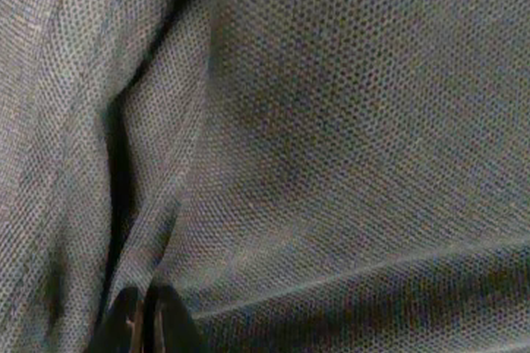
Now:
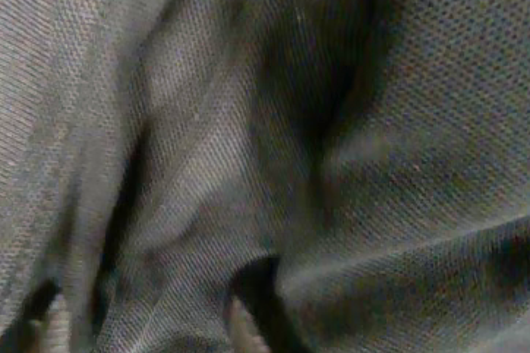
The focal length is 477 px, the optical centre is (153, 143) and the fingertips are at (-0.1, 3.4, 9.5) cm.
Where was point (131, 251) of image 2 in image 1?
[114, 292]
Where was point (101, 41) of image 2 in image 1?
[82, 98]
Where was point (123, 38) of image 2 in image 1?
[101, 95]
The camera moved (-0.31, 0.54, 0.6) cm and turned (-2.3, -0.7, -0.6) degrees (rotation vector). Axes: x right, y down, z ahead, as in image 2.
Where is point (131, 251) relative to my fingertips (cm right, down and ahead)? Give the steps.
In image 1: (114, 292)
Lens distortion: small
With the camera's turn undone = (114, 292) rotated by (2.3, 0.7, 0.6) degrees = (119, 271)
Disparity in y = 271 − 251 = 20 px
Pixels from centre = 271 − 143 = 128 px
Depth = (focal length × move down − pixels from centre × move ahead) / disparity = (477 × 0.54 − 128 × 0.6) / 20 = (257.58 − 76.8) / 20 = 180.78 / 20 = 9.0 cm
Right of the camera = (x − centre x) × depth / focal length = (131 − 153) × 9.0 / 477 = -0.4 cm
Down from the camera = (y − centre y) × depth / focal length = (251 − 143) × 9.0 / 477 = 2.0 cm
From the fingertips = (right, down, depth) − fingertips = (-0.4, 2.0, 9.0) − (-0.1, 3.4, 9.5) = (-0.3, -1.4, -0.5) cm
Between the fingers? maybe
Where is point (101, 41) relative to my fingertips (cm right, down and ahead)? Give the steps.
In image 1: (82, 98)
Lens distortion: small
With the camera's turn undone = (82, 98) rotated by (2.3, 0.7, 0.6) degrees = (88, 78)
Disparity in y = 78 − 41 = 37 px
Pixels from centre = 78 − 143 = -65 px
Depth = (focal length × move down − pixels from centre × move ahead) / disparity = (477 × 0.54 − (-65) × 0.6) / 37 = (257.58 − (-39)) / 37 = 296.58 / 37 = 8.0 cm
Right of the camera = (x − centre x) × depth / focal length = (101 − 153) × 8.0 / 477 = -0.9 cm
Down from the camera = (y − centre y) × depth / focal length = (41 − 143) × 8.0 / 477 = -1.7 cm
From the fingertips = (right, down, depth) − fingertips = (-0.9, -1.7, 8.0) − (-0.1, 3.4, 9.5) = (-0.8, -5.1, -1.5) cm
Between the fingers? no
